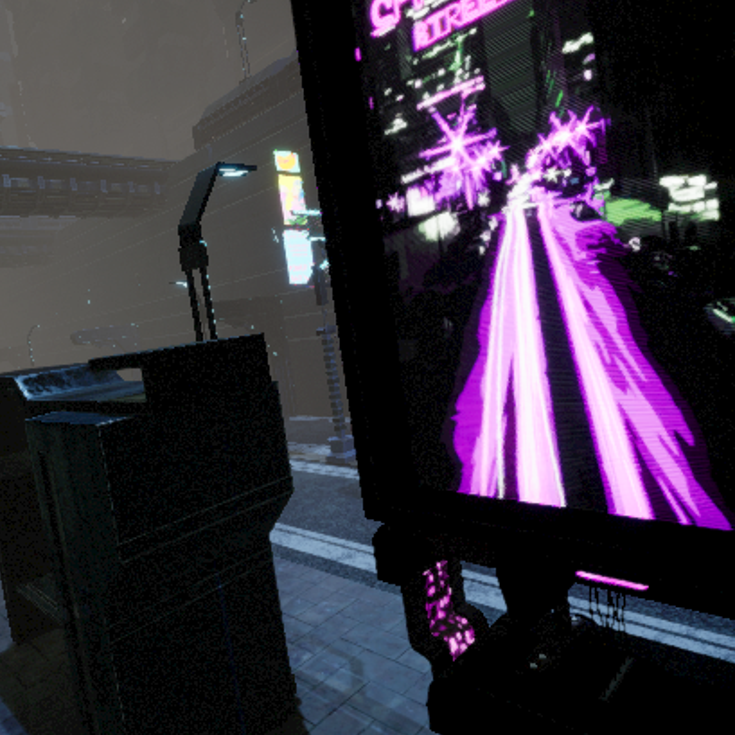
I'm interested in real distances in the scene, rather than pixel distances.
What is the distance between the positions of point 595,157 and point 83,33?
211ft

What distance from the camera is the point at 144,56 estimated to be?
47.0 metres

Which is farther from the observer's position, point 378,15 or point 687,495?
point 378,15

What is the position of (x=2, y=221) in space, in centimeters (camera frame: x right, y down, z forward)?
(-2287, -911, 3315)

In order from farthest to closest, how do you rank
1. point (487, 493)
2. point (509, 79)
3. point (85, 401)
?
point (85, 401)
point (487, 493)
point (509, 79)

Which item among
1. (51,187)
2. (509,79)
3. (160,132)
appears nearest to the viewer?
(509,79)

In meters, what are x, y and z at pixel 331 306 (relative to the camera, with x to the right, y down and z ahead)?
(-1.42, -2.25, 21.10)

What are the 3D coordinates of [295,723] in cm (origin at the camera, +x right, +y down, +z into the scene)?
(-74, 352, 571)

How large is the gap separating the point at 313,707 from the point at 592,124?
592 centimetres

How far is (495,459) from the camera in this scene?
2.60m

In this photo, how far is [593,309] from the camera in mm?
2234

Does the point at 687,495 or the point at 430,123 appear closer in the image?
the point at 687,495

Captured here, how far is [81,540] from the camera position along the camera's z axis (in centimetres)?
440

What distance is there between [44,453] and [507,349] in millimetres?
4255

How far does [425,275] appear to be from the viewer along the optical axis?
2.66 m

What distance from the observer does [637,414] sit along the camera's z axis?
2209 millimetres

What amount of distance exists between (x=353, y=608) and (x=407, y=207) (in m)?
6.51

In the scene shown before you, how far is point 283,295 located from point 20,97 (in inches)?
2297

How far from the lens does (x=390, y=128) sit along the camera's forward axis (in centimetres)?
264

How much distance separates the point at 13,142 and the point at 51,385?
68.7 m

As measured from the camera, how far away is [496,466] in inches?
102

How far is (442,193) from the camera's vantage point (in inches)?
99.7

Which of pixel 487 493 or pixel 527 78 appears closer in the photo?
pixel 527 78
